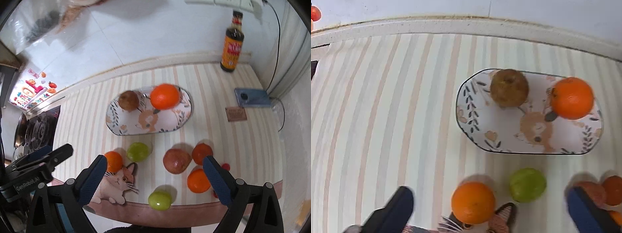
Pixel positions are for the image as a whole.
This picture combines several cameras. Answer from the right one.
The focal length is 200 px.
The distance from the camera to the large orange located at (571, 98) is 12.1 inches.
Measured from the camera, the patterned oval plate located at (554, 143) is 13.5 inches away.
The width across the brown pear located at (508, 88) works out to 2.5 inches.
